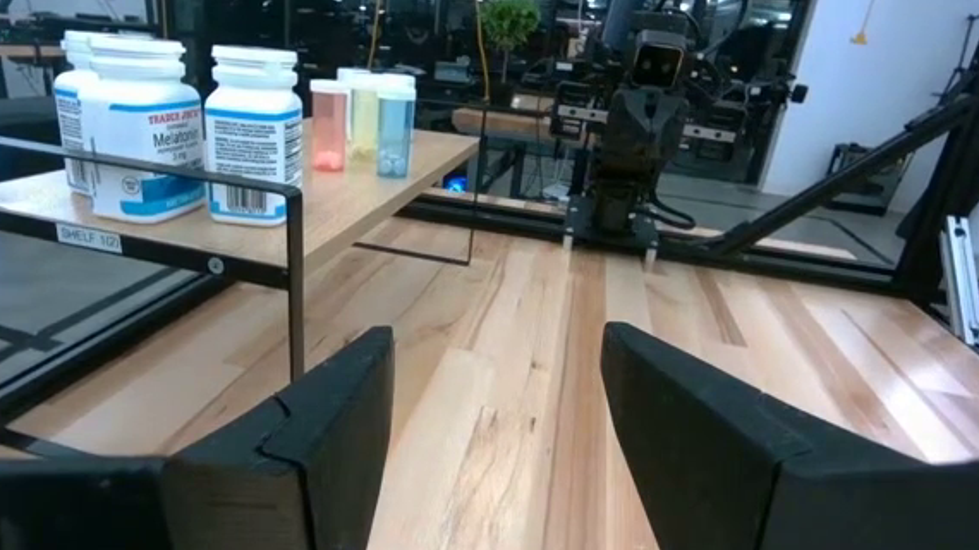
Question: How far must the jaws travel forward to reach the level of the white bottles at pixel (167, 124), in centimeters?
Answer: 16.7 centimeters

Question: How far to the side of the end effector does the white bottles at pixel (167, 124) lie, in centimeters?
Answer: left 14.2 centimeters

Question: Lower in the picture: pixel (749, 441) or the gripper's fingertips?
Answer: pixel (749, 441)

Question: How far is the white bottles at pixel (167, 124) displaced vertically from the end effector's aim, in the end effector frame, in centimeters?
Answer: up 2.3 centimeters

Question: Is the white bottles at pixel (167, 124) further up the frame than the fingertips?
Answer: yes

